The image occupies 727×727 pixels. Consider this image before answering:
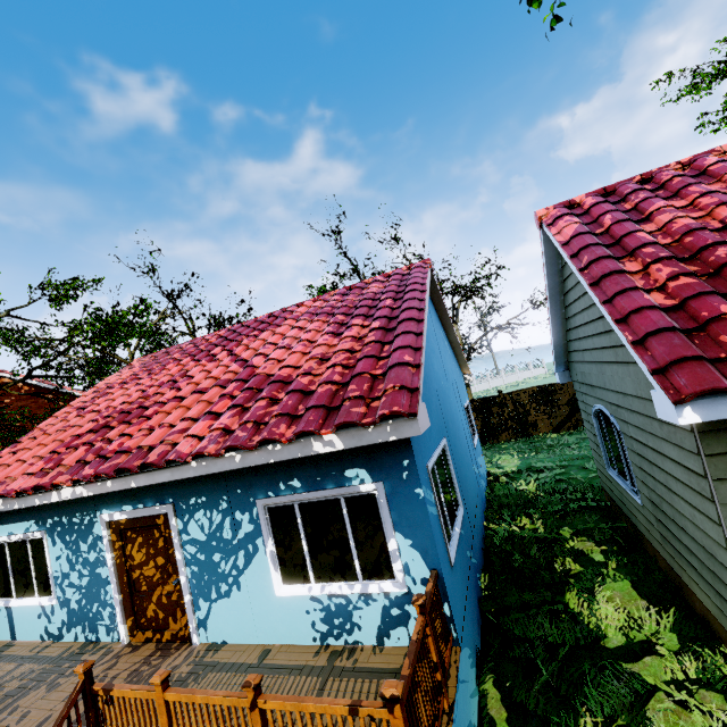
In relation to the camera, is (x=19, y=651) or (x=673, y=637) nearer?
(x=673, y=637)

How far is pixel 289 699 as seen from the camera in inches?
120

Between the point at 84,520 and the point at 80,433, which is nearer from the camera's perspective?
the point at 84,520

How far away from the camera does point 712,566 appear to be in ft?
13.8

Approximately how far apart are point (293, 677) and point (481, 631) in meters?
3.21

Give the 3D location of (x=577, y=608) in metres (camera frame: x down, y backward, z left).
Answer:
(3.94, -5.86, -3.45)

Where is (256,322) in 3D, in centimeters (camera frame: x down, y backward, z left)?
(-119, -1046, 309)

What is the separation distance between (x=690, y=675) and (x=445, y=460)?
12.6 ft

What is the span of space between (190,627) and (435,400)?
5.59 meters

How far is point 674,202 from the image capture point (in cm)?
554

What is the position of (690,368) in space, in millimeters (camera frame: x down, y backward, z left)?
(50, -3525, -3167)

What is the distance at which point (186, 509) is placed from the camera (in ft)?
19.2

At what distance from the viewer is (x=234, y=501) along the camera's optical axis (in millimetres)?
5551

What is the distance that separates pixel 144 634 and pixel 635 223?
10.4 m

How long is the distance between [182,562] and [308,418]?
3623mm

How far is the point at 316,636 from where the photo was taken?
201 inches

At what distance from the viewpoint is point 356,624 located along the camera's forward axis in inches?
193

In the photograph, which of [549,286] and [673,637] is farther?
[549,286]

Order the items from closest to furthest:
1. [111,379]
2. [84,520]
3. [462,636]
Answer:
[462,636], [84,520], [111,379]

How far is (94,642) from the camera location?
6.59m

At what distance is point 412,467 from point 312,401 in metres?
1.55

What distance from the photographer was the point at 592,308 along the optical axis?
20.5 feet

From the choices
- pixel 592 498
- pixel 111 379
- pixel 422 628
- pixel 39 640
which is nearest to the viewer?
pixel 422 628
